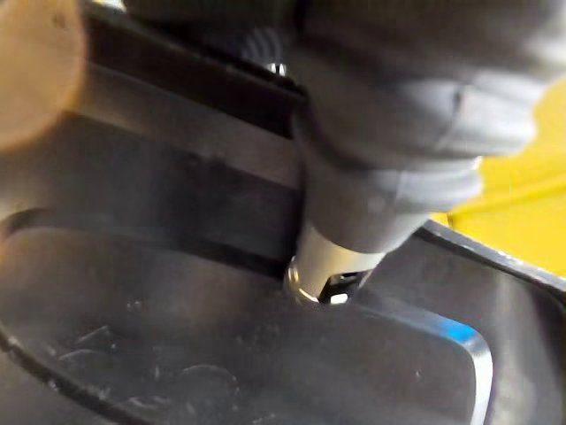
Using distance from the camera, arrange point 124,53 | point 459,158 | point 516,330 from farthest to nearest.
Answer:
point 516,330
point 124,53
point 459,158

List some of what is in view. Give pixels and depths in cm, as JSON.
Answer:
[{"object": "housing", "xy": [177, 354], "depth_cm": 11.6}]

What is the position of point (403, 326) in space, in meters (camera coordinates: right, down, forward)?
(0.053, 0.050, 0.125)

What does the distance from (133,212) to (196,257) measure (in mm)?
32

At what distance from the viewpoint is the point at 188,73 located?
9.4 cm

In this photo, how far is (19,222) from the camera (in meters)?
0.109

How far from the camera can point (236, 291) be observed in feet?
0.380

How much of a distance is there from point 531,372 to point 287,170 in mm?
151

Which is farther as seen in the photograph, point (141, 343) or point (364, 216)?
point (141, 343)

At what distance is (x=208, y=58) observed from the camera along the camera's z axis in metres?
0.089

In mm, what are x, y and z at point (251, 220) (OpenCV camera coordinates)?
(-17, 0, 113)

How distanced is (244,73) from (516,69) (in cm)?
7.3

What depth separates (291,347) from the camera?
0.392ft

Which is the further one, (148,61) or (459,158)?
(148,61)

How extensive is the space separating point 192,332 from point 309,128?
99 mm

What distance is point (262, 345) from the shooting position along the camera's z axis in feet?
0.389

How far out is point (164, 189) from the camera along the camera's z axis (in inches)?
4.40

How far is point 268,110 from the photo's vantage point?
0.096 m
